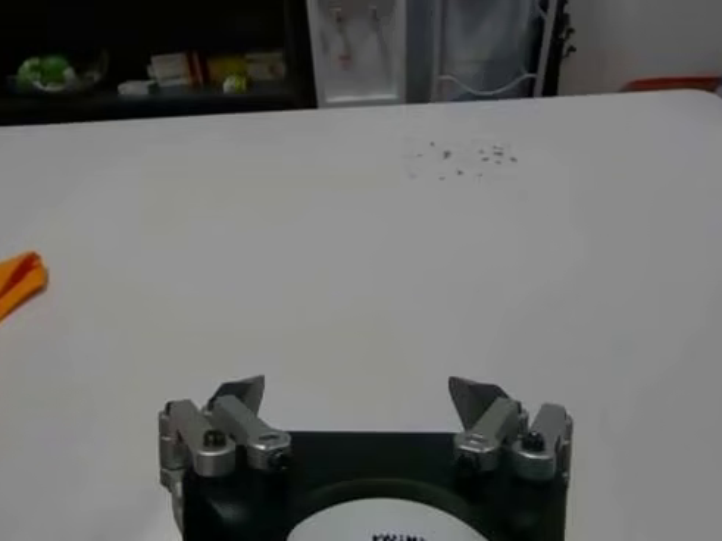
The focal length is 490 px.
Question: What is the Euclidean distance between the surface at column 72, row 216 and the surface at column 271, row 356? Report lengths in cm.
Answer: 30.9

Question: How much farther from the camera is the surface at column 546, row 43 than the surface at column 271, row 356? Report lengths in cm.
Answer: 116.7

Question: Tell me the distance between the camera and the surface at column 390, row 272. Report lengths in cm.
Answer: 39.2

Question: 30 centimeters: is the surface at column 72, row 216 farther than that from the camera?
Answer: yes

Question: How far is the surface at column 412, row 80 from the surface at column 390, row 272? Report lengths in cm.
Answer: 165.6

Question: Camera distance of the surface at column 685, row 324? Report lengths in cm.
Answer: 33.4

